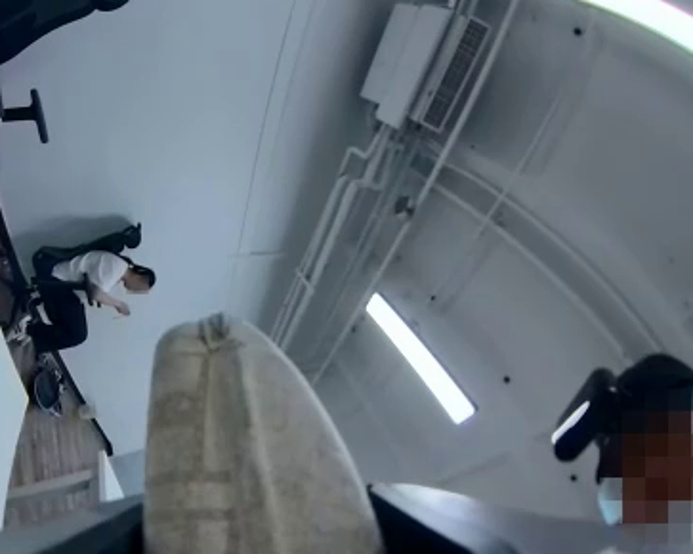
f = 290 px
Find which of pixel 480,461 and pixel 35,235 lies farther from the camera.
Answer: pixel 480,461
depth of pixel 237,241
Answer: It's 2.64 m away.
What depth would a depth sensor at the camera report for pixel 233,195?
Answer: 2.36 m.
